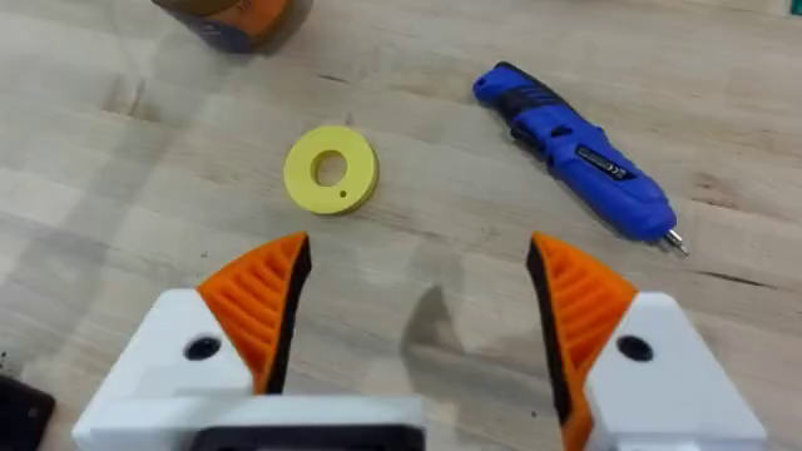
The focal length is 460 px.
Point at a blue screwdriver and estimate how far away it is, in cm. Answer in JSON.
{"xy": [567, 142], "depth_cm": 38.5}
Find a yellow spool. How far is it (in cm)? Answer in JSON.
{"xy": [335, 199], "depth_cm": 42.9}
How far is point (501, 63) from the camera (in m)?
0.423
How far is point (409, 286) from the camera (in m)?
0.417
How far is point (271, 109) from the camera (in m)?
0.480
